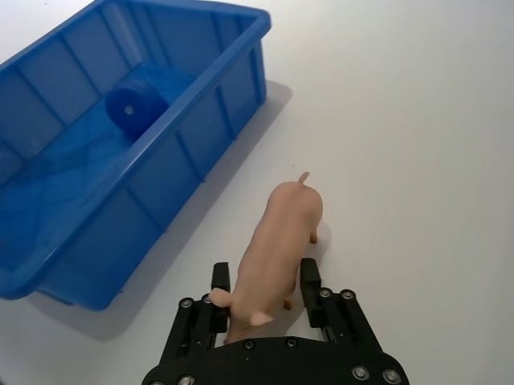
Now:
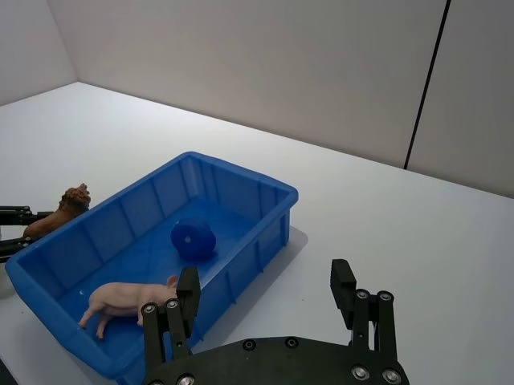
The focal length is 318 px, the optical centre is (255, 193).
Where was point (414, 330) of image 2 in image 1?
[441, 180]
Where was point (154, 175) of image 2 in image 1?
[63, 28]
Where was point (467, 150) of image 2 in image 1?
out of view
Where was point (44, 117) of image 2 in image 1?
out of view
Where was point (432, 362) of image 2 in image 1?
[468, 214]
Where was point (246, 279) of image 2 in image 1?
[215, 149]
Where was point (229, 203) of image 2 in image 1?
[182, 62]
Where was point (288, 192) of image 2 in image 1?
[255, 16]
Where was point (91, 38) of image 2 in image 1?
out of view
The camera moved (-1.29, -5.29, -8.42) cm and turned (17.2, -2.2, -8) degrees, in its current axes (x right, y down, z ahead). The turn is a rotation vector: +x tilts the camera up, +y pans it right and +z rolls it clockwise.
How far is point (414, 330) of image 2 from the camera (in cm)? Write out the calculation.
In image 1: (441, 180)
Lens distortion: small
With the camera's turn undone = (441, 180) rotated by (-17.2, 2.2, 8) degrees = (460, 307)
Disparity in x = 460 - 414 = 46 px
Pixels from centre = 460 - 255 = 205 px
Depth = (focal length × move right - pixels from centre × move ahead) / disparity = (318 × (-1.29) - 205 × (-8.42)) / 46 = (-410.22 - (-1726.1)) / 46 = 1315.88 / 46 = 28.6 cm
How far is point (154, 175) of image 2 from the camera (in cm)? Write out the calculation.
In image 1: (63, 28)
Lens distortion: small
With the camera's turn undone = (63, 28) rotated by (-17.2, 2.2, 8) degrees = (114, 117)
Disparity in y = 117 - 175 = -58 px
Pixels from centre = 117 - 193 = -76 px
Depth = (focal length × move down - pixels from centre × move ahead) / disparity = (318 × (-5.29) - (-76) × (-8.42)) / (-58) = (-1682.22 - 639.92) / (-58) = -2322.14 / (-58) = 40.0 cm
